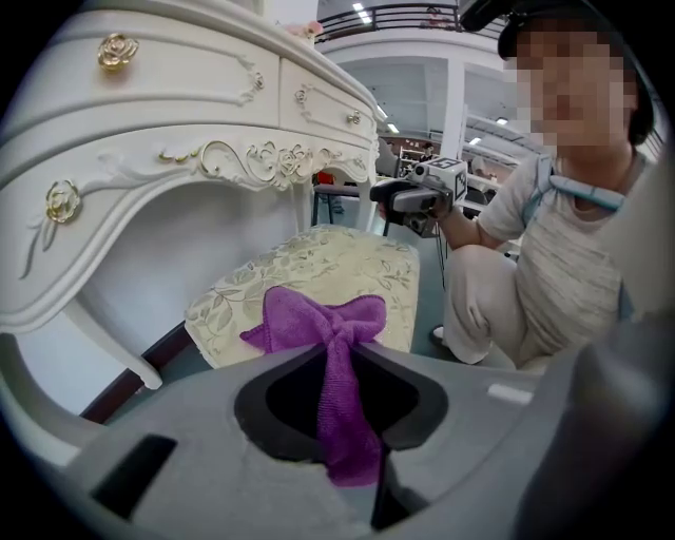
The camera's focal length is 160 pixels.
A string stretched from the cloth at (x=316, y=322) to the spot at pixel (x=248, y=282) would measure 11.6 cm.
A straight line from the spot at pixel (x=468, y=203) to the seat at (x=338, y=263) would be 313.8 cm long.
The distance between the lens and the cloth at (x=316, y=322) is 12.2 cm.
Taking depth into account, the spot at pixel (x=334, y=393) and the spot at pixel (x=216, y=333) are 13.0 cm apart.
